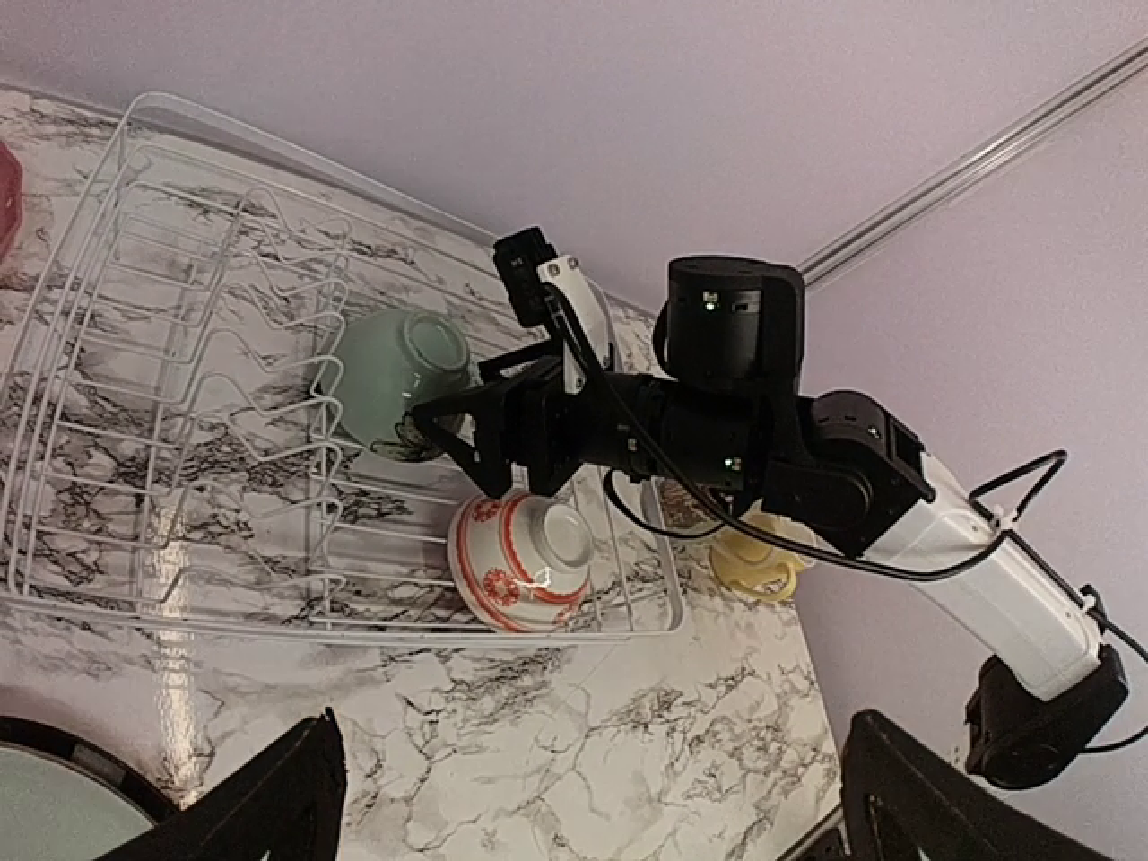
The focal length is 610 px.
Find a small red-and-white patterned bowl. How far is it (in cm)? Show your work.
Position in the image: (521, 551)
Edge pixels: (520, 492), (520, 632)
Apparent size = 632 - 492 = 140 px
Physical size ~ 9.4 cm
Distance from the camera = focal length * physical size / apparent size = 610 * 9.4 / 140 = 41.0 cm
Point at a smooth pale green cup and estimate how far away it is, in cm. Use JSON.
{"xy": [404, 357], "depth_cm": 37.0}
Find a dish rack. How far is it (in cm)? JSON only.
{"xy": [189, 492], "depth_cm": 30.8}
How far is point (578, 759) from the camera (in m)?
0.42
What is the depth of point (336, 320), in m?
0.45
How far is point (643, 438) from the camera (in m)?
0.32
